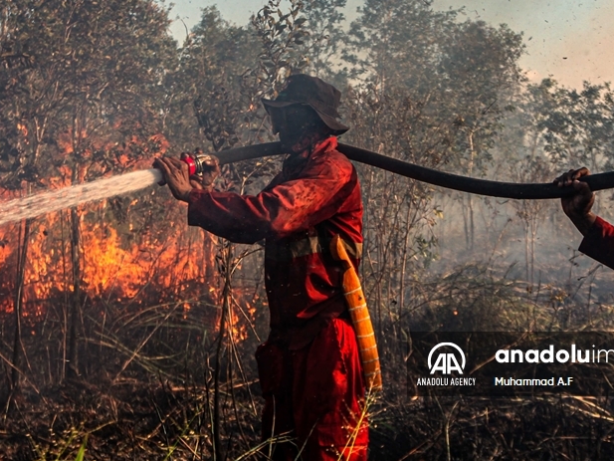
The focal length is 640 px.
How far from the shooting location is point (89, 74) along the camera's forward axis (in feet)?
27.4

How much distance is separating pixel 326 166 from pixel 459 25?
1515 centimetres

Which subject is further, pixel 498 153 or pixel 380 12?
pixel 498 153

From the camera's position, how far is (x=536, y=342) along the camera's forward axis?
5506 millimetres

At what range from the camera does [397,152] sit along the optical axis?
7164 mm

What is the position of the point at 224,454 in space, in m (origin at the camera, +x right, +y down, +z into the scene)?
(-0.45, 1.23, 3.47)

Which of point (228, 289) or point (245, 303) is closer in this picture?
point (228, 289)

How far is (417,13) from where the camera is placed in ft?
54.8

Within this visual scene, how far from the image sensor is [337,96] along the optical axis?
317cm

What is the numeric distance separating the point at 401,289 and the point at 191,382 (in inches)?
86.3

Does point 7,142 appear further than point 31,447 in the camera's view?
Yes

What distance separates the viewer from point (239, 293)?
7.54 m

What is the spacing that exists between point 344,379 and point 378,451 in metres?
1.36

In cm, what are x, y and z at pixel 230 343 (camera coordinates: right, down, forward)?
(-31, 46, 263)

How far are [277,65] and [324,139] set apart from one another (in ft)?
11.6

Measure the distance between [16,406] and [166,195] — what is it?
14.3 ft

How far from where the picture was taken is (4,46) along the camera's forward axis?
20.5 feet

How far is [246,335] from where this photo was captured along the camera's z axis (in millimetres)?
6691

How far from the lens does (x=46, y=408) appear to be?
5462mm

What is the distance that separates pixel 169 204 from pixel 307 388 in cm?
729

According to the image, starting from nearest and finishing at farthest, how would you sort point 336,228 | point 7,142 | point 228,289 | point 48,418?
1. point 228,289
2. point 336,228
3. point 48,418
4. point 7,142

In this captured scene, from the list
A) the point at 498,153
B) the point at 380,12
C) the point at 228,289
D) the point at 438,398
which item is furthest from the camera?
the point at 498,153

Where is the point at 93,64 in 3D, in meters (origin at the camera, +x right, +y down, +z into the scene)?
(-2.78, -2.16, 8.53)
